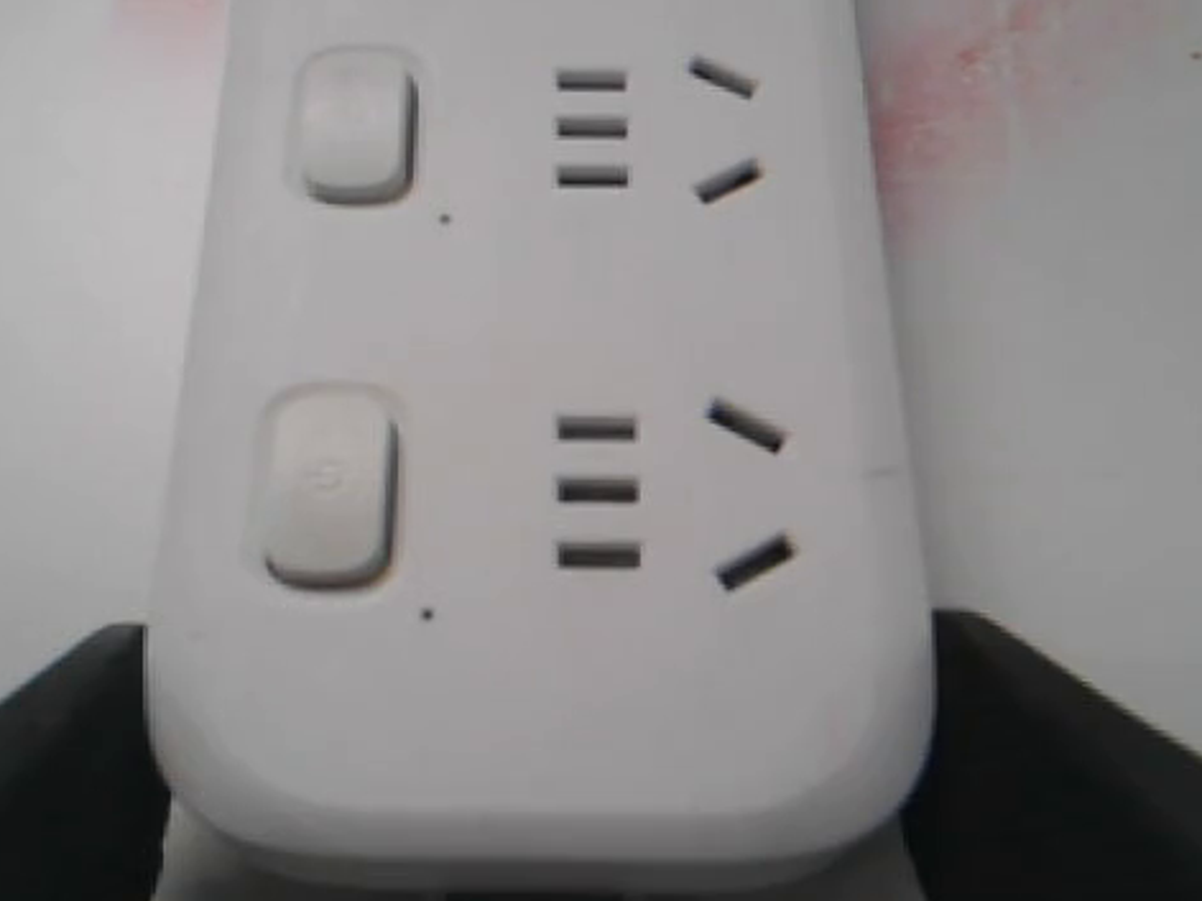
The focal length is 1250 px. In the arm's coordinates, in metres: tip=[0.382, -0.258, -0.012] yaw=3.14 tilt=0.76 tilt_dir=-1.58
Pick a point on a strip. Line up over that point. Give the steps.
Strip: pixel (532, 384)
Where the gripper would land: (543, 763)
Error right in the picture ≈ -0.001 m
Error up in the picture ≈ 0.030 m
Picture right, in the arm's axes = (cos(yaw), sin(yaw)) = (cos(3.14), sin(3.14)) = (-1.000, 0.002)
Picture up, in the arm's axes = (-sin(yaw), cos(yaw)) = (-0.002, -1.000)
Move = error right * picture right + error up * picture up = -0.001 * (-1.000, 0.002) + 0.030 * (-0.002, -1.000) = (0.001, -0.030) m
Goal = tip + move = (0.382, -0.258) + (0.001, -0.030) = (0.383, -0.288) m
Length of the move = sqrt(0.001^2 + (-0.030)^2) = 0.030 m
Lined up before the move (within 0.02 m)? 0.030 >= 0.02, so no
